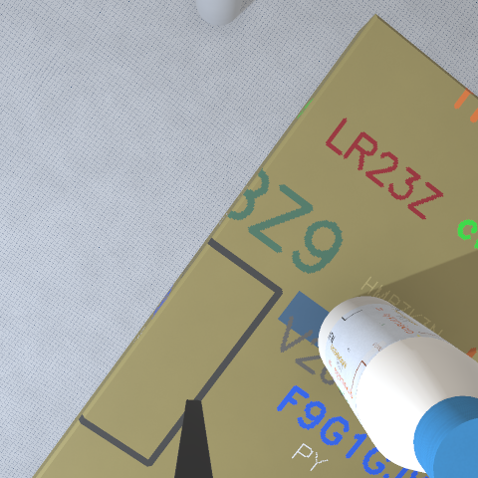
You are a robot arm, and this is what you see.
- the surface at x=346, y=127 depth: 220 mm
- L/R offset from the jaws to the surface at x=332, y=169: 95 mm to the right
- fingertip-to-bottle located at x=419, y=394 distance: 106 mm
